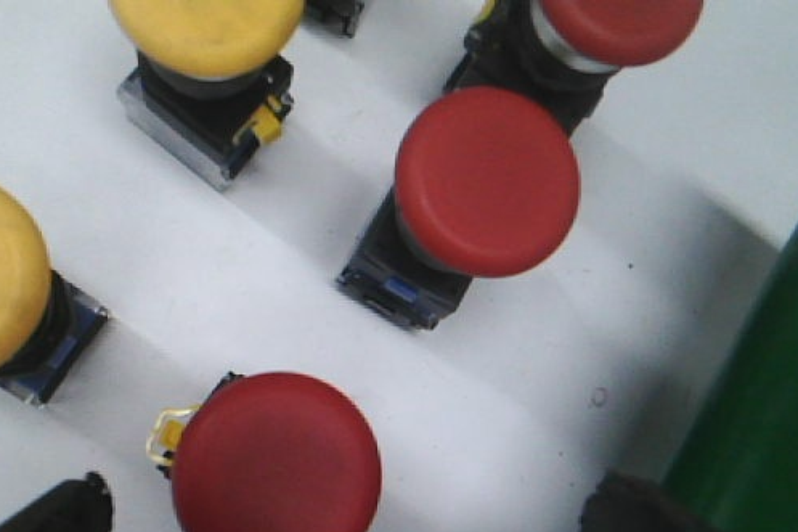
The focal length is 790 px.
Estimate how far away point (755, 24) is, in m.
0.257
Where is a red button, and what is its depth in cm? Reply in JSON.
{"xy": [275, 474], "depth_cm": 14.1}
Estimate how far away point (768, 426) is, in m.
0.167
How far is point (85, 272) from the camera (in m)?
0.212
